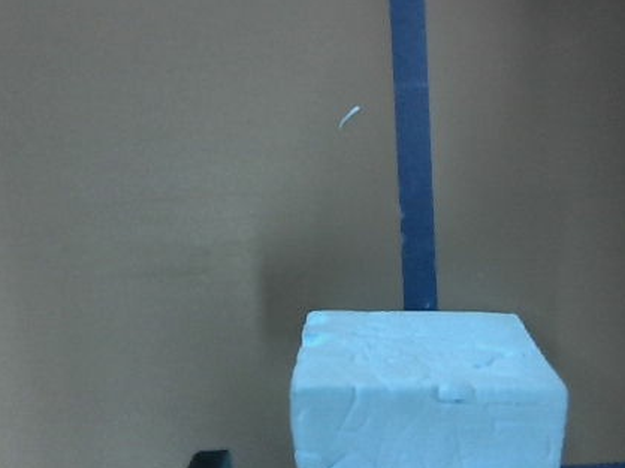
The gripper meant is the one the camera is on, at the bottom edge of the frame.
Up or down relative to the camera picture to get the arm pointing at the block at (426, 443)? Tell me briefly.
Answer: It's up.
What lateral offset separates the block at (426, 443) from the gripper's fingertips? Tell me briefly.
Answer: 0.4cm to the left, roughly.
